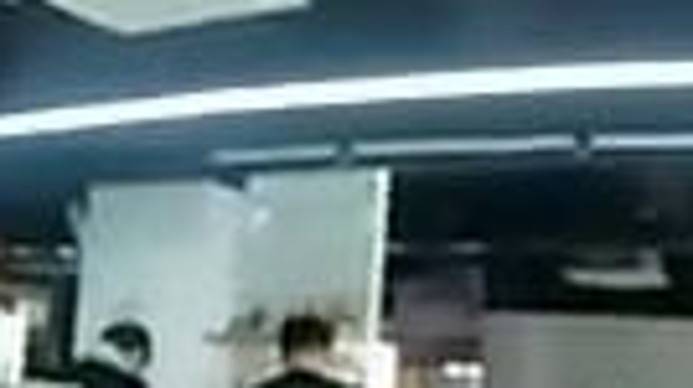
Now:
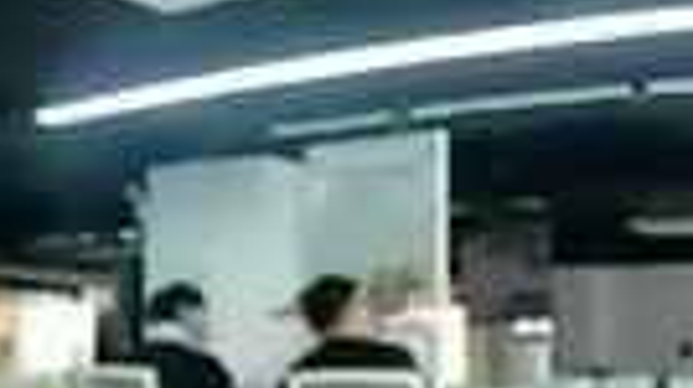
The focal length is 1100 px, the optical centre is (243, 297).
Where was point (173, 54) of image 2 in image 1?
[123, 75]
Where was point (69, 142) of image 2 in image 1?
[13, 154]
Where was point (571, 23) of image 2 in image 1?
[521, 71]
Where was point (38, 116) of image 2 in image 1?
out of view
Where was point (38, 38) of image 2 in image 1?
out of view
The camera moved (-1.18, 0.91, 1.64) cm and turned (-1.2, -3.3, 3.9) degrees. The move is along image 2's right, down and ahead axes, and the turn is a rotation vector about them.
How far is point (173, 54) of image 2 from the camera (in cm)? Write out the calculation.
In image 1: (123, 75)
Lens distortion: small
Without the rotation = (123, 75) rotated by (1.2, 3.3, -3.9) degrees = (171, 59)
Shift in y = 59 - 54 = 5 px, too small to triangulate
Depth: about 481.1 cm
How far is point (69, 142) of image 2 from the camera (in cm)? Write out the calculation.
In image 1: (13, 154)
Lens distortion: small
Without the rotation = (13, 154) rotated by (1.2, 3.3, -3.9) degrees = (68, 146)
Shift in y = 146 - 142 = 4 px, too small to triangulate
Depth: about 535.7 cm
